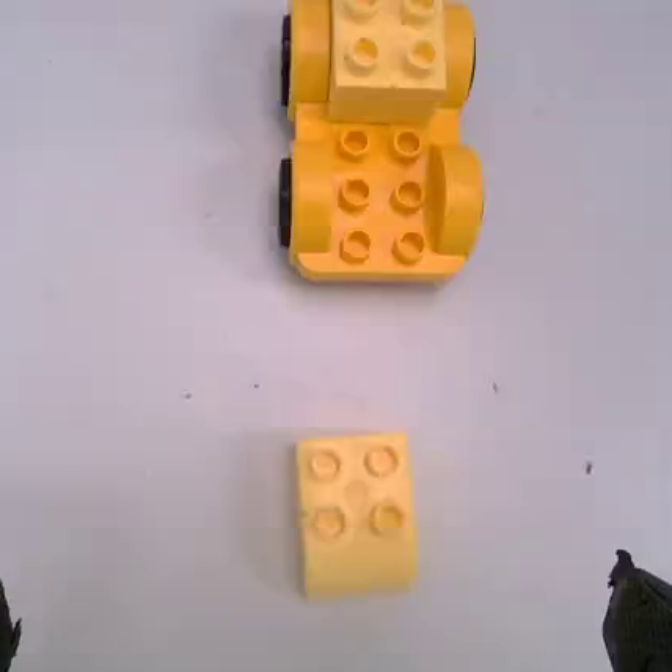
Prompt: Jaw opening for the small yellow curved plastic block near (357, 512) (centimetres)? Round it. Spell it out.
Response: Three centimetres.

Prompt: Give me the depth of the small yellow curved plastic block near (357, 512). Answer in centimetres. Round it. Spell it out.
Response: Seventeen centimetres.

